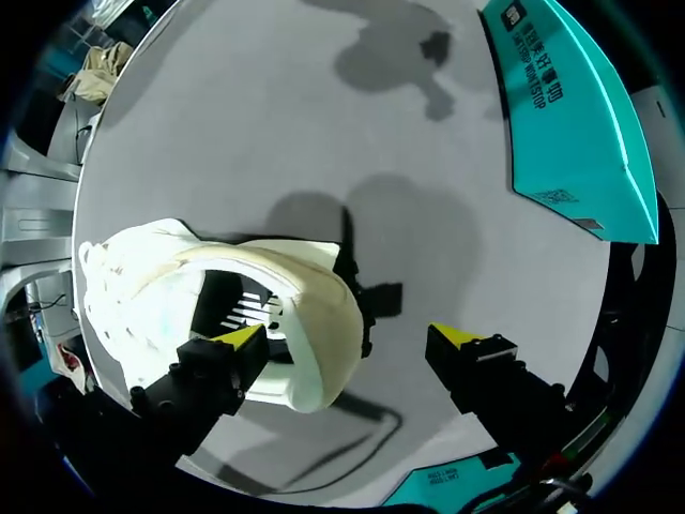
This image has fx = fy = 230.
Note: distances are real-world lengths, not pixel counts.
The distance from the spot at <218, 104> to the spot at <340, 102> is 12.5 centimeters.
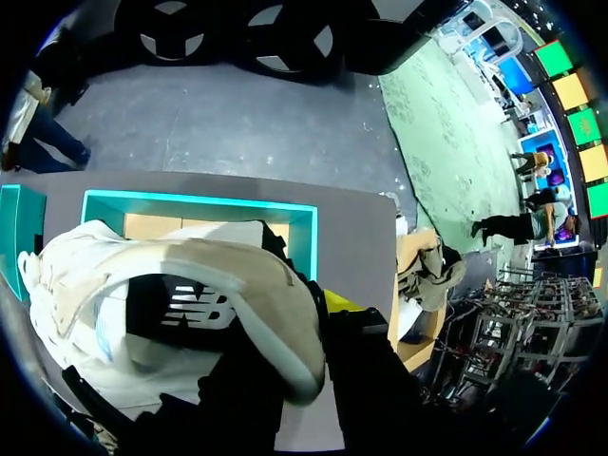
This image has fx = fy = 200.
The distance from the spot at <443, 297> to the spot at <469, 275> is 134.1 centimeters.
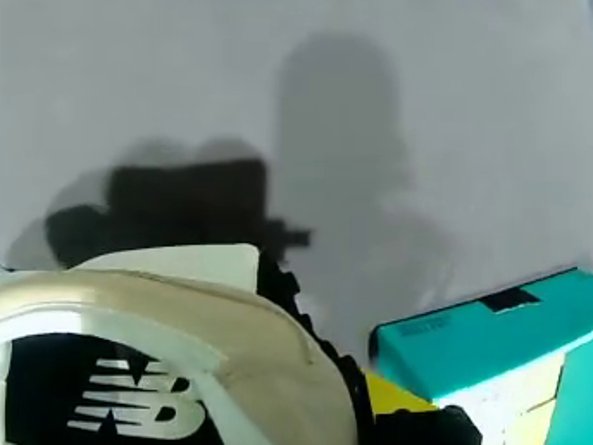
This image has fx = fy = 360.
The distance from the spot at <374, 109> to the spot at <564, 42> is 29.1 centimeters.
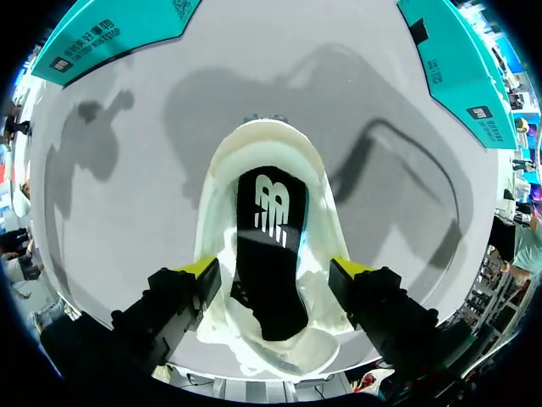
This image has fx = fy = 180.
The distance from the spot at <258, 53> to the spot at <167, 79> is 11.5 centimeters.
